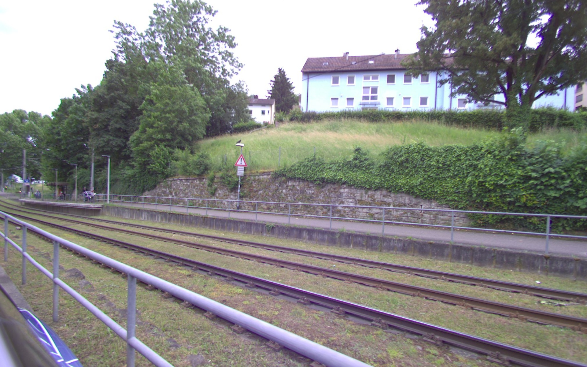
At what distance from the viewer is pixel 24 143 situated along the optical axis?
7820 cm

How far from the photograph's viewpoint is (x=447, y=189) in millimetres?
10925

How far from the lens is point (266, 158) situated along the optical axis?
1929 centimetres

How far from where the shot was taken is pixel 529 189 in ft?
29.9

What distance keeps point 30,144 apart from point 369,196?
97.1 m

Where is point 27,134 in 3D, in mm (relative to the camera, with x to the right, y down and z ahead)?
(-66392, -11924, 77385)

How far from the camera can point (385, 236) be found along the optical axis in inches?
378

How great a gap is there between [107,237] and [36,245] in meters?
2.72

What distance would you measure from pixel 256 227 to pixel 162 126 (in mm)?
16377

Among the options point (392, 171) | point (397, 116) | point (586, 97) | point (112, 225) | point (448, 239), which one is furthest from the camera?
point (586, 97)

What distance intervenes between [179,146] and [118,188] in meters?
10.0

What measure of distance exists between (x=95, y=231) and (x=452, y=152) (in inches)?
707

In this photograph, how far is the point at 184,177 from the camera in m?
23.8

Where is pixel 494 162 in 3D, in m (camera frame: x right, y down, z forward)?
(6.65, -0.63, 9.86)

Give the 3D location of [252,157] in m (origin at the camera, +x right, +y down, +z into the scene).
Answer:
(-2.41, -1.61, 20.50)

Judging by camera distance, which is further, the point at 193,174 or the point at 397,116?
the point at 397,116

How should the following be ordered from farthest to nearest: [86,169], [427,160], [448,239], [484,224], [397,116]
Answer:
[86,169]
[397,116]
[427,160]
[484,224]
[448,239]

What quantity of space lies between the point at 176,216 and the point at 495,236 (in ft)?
51.0

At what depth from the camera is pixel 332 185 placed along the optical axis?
14456 mm

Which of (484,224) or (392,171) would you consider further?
(392,171)

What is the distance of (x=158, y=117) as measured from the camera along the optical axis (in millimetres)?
26075

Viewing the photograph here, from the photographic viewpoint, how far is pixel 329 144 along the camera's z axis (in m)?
18.1

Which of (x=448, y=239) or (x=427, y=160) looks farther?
(x=427, y=160)
